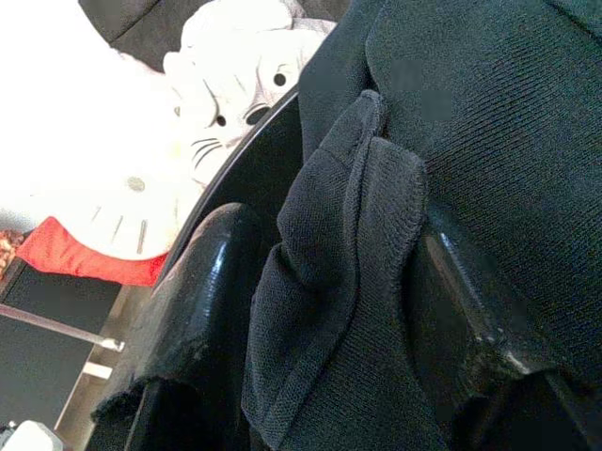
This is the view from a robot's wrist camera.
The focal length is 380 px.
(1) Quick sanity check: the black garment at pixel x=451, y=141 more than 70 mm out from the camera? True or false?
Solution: true
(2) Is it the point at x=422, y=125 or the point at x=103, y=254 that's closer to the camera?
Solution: the point at x=422, y=125
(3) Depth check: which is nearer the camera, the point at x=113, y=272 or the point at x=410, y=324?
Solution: the point at x=410, y=324
